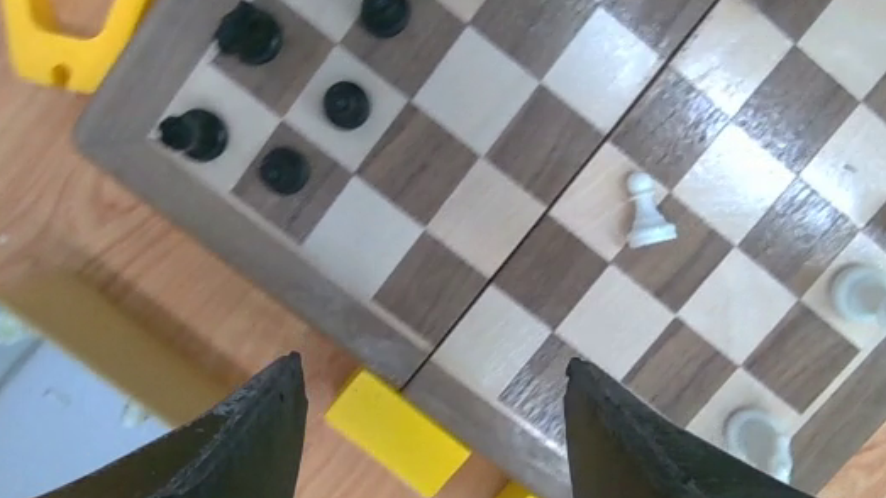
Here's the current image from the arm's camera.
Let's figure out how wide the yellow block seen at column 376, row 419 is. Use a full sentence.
The real width of the yellow block seen at column 376, row 419 is roughly 2.3 cm.

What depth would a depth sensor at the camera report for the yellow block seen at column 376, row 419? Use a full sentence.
Seen from the camera, the yellow block seen at column 376, row 419 lies at a depth of 26.3 cm.

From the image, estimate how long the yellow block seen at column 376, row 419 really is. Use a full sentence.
The span of the yellow block seen at column 376, row 419 along its longest direction is 5.0 cm.

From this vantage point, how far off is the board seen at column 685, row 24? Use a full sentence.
From where the picture was taken, the board seen at column 685, row 24 is about 23.5 cm away.

